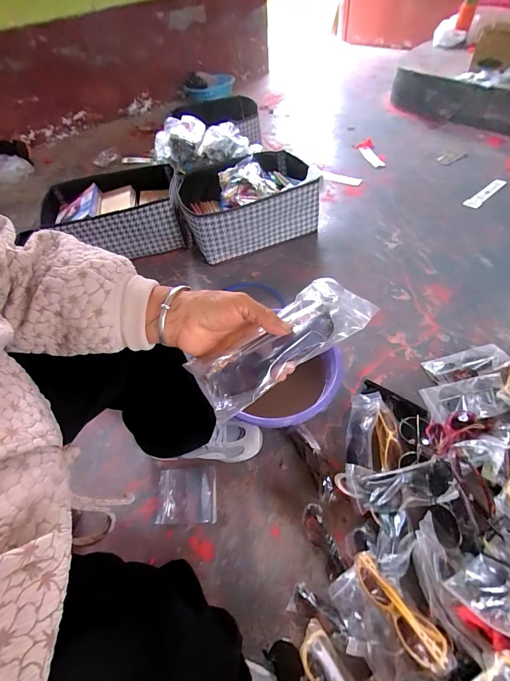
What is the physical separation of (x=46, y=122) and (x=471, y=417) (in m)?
2.353

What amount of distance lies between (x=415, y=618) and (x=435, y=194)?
144.7cm

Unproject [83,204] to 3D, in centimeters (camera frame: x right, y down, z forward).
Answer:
(-57.4, -45.7, 107.2)

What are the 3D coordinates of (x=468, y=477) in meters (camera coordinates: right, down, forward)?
(0.415, 0.266, 0.637)

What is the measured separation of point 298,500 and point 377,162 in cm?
159.5

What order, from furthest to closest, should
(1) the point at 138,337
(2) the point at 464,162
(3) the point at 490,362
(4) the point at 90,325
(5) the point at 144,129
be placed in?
(5) the point at 144,129 > (2) the point at 464,162 > (3) the point at 490,362 > (1) the point at 138,337 > (4) the point at 90,325

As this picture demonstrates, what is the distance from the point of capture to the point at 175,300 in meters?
0.297

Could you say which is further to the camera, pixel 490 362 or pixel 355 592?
pixel 490 362

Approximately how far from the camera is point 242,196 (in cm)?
112.4

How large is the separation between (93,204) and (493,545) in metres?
1.342

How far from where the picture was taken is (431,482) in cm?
58.8

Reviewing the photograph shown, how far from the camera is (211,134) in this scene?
4.153ft

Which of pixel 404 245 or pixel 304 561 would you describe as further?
pixel 404 245

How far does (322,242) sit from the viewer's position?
123.2 centimetres

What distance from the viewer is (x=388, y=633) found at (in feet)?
1.537

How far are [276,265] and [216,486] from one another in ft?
2.513

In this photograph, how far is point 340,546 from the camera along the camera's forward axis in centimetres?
57.9

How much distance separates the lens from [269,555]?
580mm

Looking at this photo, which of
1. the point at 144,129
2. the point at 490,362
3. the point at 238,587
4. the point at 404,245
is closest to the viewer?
the point at 238,587

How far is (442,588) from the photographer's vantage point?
1.593ft

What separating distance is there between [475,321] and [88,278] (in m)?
0.931

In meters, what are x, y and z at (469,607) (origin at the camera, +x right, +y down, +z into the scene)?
(0.299, 0.371, 0.459)

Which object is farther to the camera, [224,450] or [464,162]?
[464,162]
